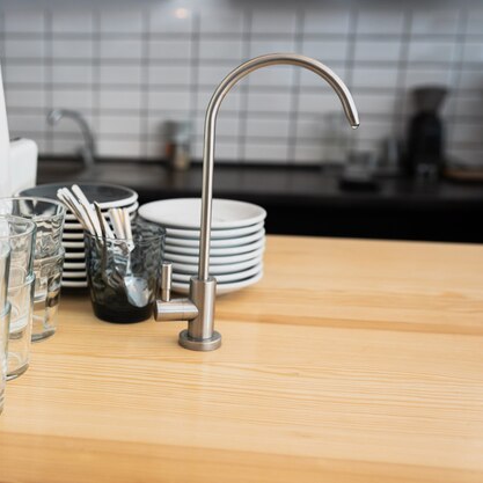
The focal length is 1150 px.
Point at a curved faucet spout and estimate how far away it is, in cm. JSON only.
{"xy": [212, 127], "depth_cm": 112.3}
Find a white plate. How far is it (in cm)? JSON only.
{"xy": [194, 213], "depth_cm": 140.8}
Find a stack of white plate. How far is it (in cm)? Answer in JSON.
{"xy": [224, 240], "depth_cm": 126.1}
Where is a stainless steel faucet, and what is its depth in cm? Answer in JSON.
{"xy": [203, 280], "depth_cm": 113.7}
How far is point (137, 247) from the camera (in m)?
1.171
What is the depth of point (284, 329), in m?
1.190
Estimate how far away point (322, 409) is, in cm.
101.9
